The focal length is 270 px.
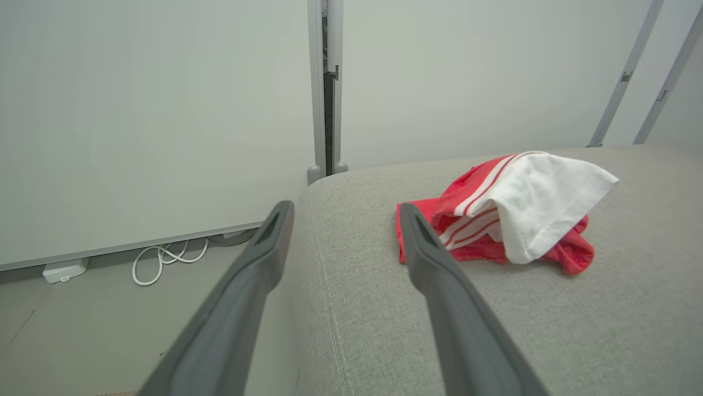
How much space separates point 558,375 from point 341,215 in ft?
0.892

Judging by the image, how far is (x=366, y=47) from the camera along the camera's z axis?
627 millimetres

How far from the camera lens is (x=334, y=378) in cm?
22.3

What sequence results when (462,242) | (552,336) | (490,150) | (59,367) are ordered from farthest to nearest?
(490,150)
(59,367)
(462,242)
(552,336)

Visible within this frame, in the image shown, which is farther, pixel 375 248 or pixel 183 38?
pixel 183 38

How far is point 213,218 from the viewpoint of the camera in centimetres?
74.2

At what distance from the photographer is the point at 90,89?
51.2 cm

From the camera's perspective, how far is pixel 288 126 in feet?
2.214

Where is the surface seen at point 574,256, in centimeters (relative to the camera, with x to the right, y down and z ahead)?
(22.1, 6.0, 25.7)

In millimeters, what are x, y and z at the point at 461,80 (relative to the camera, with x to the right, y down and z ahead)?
(311, -320, 739)

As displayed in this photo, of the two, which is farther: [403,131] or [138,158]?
[403,131]

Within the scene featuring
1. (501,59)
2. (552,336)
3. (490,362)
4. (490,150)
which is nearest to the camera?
(490,362)

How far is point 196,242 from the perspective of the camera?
820 millimetres

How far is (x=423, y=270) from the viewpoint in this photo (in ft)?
0.266

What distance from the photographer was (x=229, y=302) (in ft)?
0.213

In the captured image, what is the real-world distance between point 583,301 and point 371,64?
609 millimetres

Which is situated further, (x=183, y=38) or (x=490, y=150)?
(x=490, y=150)

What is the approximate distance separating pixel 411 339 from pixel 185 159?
0.644 metres

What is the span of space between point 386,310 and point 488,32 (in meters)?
0.763

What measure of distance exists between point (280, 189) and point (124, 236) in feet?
1.390

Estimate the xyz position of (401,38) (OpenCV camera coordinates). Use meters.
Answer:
(0.123, -0.376, 0.636)

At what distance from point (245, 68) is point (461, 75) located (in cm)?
55.9

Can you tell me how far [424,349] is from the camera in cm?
21.4
